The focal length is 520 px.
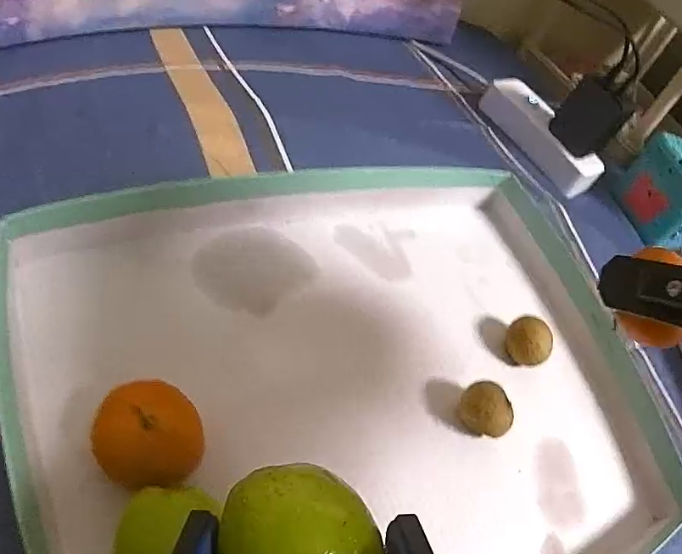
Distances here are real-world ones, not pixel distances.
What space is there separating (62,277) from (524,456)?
0.229 metres

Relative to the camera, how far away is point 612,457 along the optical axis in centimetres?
24.8

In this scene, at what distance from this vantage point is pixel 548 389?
259 millimetres

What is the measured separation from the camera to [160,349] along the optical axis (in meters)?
0.202

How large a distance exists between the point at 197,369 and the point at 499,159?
11.44 inches

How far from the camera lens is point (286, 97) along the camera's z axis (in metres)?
0.337

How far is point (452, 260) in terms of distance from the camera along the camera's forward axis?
29.2cm

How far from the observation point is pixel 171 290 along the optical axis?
220 millimetres

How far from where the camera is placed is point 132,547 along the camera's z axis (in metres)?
0.125

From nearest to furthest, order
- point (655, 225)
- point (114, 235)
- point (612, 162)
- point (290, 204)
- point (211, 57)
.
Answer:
1. point (114, 235)
2. point (290, 204)
3. point (211, 57)
4. point (655, 225)
5. point (612, 162)

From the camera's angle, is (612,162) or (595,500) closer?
(595,500)

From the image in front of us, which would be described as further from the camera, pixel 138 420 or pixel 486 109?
pixel 486 109

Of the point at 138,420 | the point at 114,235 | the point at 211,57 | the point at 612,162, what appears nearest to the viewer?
the point at 138,420

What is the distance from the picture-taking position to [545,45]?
62.0 centimetres

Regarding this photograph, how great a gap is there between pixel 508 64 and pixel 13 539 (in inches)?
24.19

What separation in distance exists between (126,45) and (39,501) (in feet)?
1.050

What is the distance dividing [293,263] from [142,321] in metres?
0.079

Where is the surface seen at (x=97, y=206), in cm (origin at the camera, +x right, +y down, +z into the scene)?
(-10.3, -3.4, 20.7)

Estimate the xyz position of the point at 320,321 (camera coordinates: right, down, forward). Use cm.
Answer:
(-0.9, 2.0, 23.6)

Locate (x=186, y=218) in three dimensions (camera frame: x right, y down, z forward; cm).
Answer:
(-7.1, -2.9, 23.6)

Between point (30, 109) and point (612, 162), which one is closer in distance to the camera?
point (30, 109)

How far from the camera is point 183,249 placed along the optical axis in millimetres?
235

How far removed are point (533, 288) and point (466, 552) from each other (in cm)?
17.0
